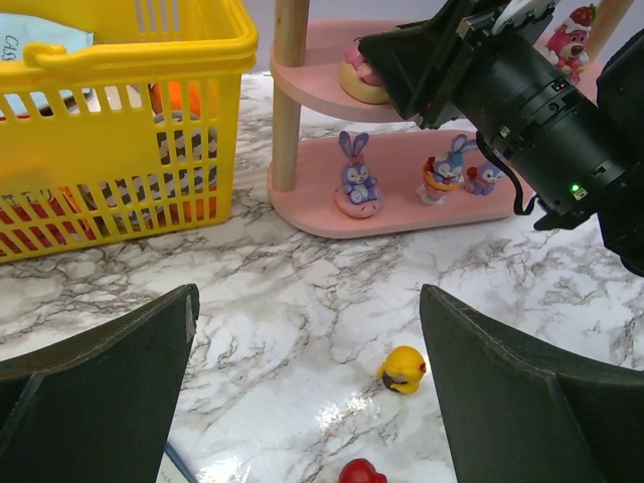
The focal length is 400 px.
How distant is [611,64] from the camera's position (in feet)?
0.67

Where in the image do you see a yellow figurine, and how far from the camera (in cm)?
(405, 368), 35.4 cm

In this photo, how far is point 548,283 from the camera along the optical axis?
50.1 cm

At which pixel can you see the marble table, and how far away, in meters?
(302, 272), 0.468 meters

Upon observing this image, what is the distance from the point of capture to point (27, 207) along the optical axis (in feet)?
1.20

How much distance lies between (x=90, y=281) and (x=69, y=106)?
0.20 m

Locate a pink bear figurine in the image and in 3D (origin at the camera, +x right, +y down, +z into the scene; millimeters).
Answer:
(572,45), at (241, -196, 380)

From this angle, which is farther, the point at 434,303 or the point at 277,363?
the point at 277,363

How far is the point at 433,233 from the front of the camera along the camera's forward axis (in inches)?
20.84

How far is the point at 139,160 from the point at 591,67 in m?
0.50

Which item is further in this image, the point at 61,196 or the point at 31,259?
the point at 31,259

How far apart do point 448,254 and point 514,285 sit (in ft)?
0.29

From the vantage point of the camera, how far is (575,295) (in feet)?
1.62

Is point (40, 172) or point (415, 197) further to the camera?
point (415, 197)

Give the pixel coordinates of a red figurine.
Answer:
(362,471)

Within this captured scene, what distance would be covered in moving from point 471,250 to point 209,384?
360mm

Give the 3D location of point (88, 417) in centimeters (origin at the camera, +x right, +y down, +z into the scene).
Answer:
(-4.9, 3.6, 8.1)

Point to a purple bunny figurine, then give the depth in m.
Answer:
(357,181), 0.478 m

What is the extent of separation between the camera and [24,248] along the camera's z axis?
409mm

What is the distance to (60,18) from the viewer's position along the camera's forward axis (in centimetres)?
48.7

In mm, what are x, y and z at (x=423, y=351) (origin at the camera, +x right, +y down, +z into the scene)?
(106, 113, 422)

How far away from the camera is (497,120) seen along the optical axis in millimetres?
246
